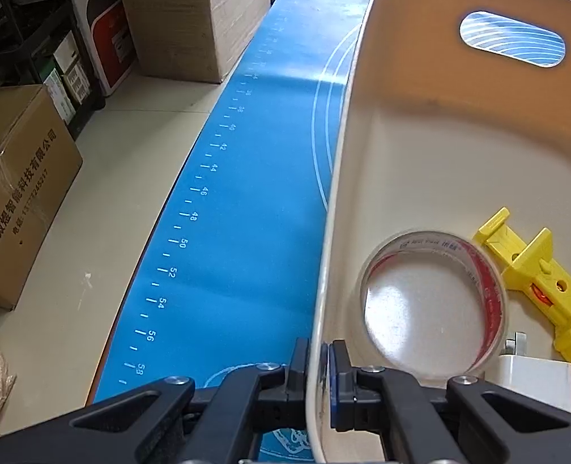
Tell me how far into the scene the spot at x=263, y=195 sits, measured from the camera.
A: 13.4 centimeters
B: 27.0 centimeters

B

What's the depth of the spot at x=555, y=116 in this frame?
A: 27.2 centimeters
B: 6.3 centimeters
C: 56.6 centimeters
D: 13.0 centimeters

A

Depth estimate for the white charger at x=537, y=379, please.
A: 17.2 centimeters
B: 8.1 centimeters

A

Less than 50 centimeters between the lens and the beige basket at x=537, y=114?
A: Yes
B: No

A

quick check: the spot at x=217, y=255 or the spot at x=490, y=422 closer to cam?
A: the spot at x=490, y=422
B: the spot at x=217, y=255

A

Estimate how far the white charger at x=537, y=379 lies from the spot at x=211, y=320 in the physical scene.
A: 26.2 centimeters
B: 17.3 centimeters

B

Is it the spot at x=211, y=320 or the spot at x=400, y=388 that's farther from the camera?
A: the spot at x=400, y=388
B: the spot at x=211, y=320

B

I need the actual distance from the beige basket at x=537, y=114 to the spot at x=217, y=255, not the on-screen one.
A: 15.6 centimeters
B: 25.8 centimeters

B

